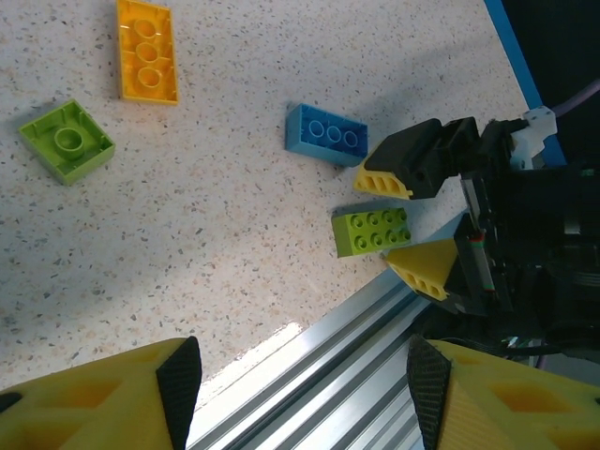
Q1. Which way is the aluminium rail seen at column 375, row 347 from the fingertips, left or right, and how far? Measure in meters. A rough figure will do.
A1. right by 0.06 m

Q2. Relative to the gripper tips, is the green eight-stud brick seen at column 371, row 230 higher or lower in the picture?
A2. higher

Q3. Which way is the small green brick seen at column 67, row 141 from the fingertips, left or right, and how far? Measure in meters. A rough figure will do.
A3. left by 0.13 m

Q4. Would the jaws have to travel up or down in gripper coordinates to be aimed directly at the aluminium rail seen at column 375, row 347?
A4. down

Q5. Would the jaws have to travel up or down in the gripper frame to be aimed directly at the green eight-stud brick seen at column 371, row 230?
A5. down

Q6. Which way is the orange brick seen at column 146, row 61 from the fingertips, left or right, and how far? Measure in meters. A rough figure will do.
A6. left by 0.10 m

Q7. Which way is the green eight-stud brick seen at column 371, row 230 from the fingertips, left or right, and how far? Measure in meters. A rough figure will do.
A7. right by 0.05 m

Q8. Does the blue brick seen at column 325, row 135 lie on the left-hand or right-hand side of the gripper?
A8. right

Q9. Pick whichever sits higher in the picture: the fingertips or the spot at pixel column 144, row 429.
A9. the fingertips

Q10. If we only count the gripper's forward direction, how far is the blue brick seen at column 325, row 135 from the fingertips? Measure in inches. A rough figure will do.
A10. about 8 in

